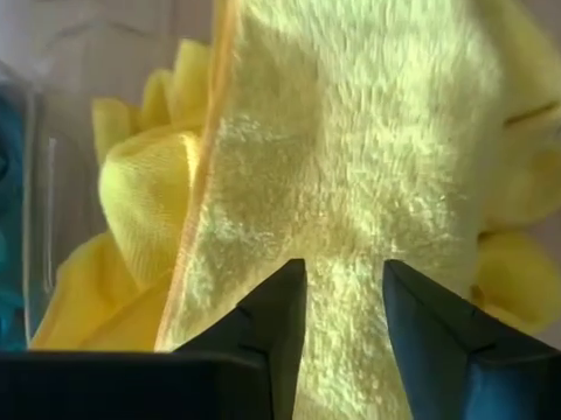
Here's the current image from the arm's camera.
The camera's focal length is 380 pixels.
### Depth to the spot at column 459, row 335, please.
6.1 cm

### What's the distance from my viewpoint to the spot at column 388, row 287?
9.6 cm

### Estimate the camera's range to the spot at column 150, row 401.
3.7 cm

### Tell me if the spot at column 274, row 295 is farther away than the spot at column 380, row 167. (Y/N)
N

### Estimate the distance between the camera and the spot at column 448, row 338.
6.4 cm

### distance the spot at column 448, row 338 and the spot at column 537, row 391
2.2 cm

### From the camera, how far is the spot at column 537, row 391?
4.2 cm

